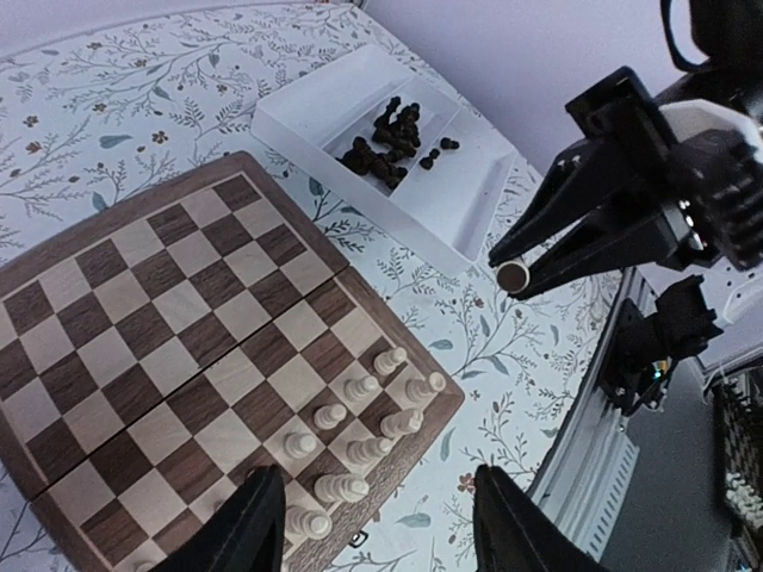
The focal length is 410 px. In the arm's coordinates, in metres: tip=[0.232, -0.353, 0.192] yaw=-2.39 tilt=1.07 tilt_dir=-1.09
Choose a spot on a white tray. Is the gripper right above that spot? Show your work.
White tray: at (438, 213)
Going straight down, the gripper lands at: (256, 494)
Offset right in the image ≈ 0.158 m
Offset up in the image ≈ 0.294 m
Image right, in the arm's axes = (cos(yaw), sin(yaw)) = (cos(-2.39), sin(-2.39)) = (-0.731, -0.683)
Image up, in the arm's axes = (-sin(yaw), cos(yaw)) = (0.683, -0.731)
Move = offset right × image right + offset up × image up = 0.158 × (-0.731, -0.683) + 0.294 × (0.683, -0.731) = (0.085, -0.323) m
Target = tip + move = (0.232, -0.353) + (0.085, -0.323) = (0.317, -0.676) m
Length of the move = √(0.085² + (-0.323)²) = 0.334 m
Lined up (within 0.02 m)? 0.334 ≥ 0.02, so no
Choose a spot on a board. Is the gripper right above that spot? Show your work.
Board: at (181, 330)
Going straight down, the gripper lands at: (256, 494)
Offset right in the image ≈ -0.065 m
Offset up in the image ≈ 0.095 m
Image right, in the arm's axes = (cos(yaw), sin(yaw)) = (cos(-2.39), sin(-2.39)) = (-0.731, -0.683)
Image up, in the arm's axes = (-sin(yaw), cos(yaw)) = (0.683, -0.731)
Move = offset right × image right + offset up × image up = -0.065 × (-0.731, -0.683) + 0.095 × (0.683, -0.731) = (0.112, -0.025) m
Target = tip + move = (0.232, -0.353) + (0.112, -0.025) = (0.344, -0.378) m
Length of the move = √(0.112² + (-0.025)²) = 0.115 m
Lined up (within 0.02 m)? 0.115 ≥ 0.02, so no
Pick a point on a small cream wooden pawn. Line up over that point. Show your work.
Small cream wooden pawn: at (385, 362)
Going straight down, the gripper lands at: (256, 494)
Offset right in the image ≈ 0.077 m
Offset up in the image ≈ 0.097 m
Image right, in the arm's axes = (cos(yaw), sin(yaw)) = (cos(-2.39), sin(-2.39)) = (-0.731, -0.683)
Image up, in the arm's axes = (-sin(yaw), cos(yaw)) = (0.683, -0.731)
Move = offset right × image right + offset up × image up = 0.077 × (-0.731, -0.683) + 0.097 × (0.683, -0.731) = (0.010, -0.123) m
Target = tip + move = (0.232, -0.353) + (0.010, -0.123) = (0.242, -0.476) m
Length of the move = √(0.010² + (-0.123)²) = 0.123 m
Lined up before the move (within 0.02 m)? 0.123 ≥ 0.02, so no
